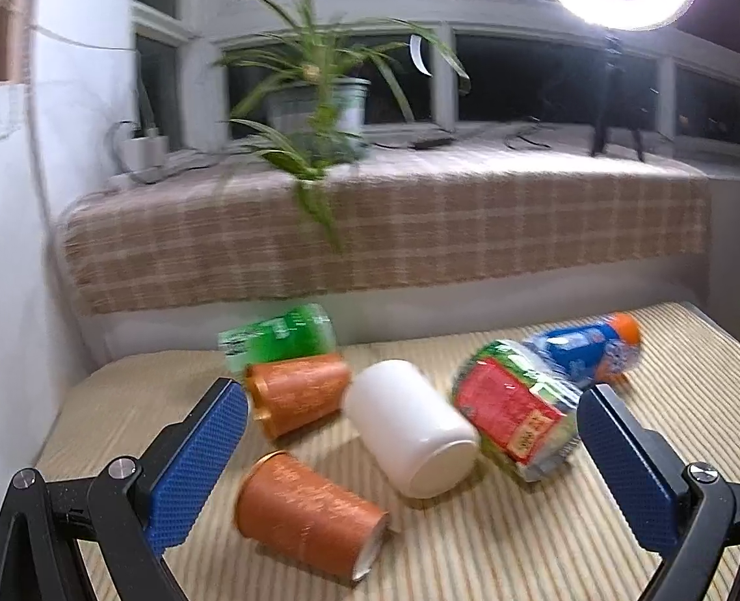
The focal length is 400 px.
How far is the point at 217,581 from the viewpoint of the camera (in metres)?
0.214

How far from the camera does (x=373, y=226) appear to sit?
435 mm

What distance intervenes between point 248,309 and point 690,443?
0.500 m

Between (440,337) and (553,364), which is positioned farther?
(440,337)

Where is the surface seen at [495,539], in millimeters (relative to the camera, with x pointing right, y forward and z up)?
(83, 236, -170)

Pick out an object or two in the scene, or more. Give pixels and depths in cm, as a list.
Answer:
- orange cup [310,514]: 21.3 cm
- green bottle [277,332]: 40.6 cm
- striped desk [505,589]: 19.9 cm
- white cup [414,430]: 26.0 cm

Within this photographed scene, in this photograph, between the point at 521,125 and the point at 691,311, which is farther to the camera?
the point at 521,125

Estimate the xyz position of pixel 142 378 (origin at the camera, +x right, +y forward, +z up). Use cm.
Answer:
(-28.0, 43.0, -9.9)

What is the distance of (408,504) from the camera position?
0.899ft

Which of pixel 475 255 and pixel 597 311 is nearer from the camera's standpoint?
pixel 475 255

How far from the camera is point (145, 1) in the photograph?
75.6 cm

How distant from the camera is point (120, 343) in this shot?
482 millimetres

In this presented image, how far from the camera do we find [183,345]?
48.8cm

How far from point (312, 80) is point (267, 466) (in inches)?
16.04

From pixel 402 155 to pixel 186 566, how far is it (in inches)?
20.95

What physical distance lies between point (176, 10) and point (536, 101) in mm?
1141

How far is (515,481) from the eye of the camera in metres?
0.279

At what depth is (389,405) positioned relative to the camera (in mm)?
283
